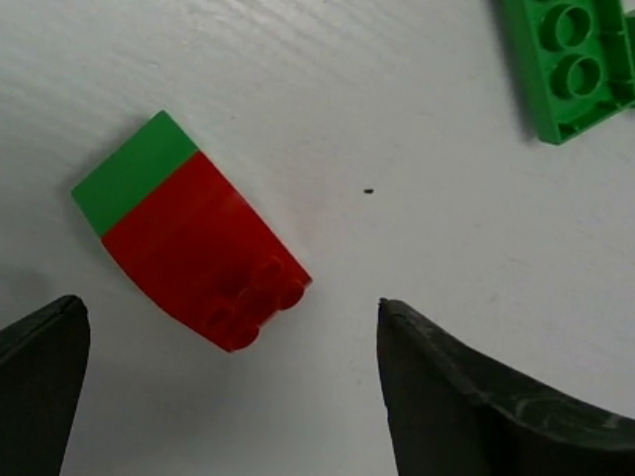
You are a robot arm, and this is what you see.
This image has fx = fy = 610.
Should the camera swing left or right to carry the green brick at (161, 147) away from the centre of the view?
Right.
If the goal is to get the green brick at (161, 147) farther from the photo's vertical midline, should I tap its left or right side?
Right.
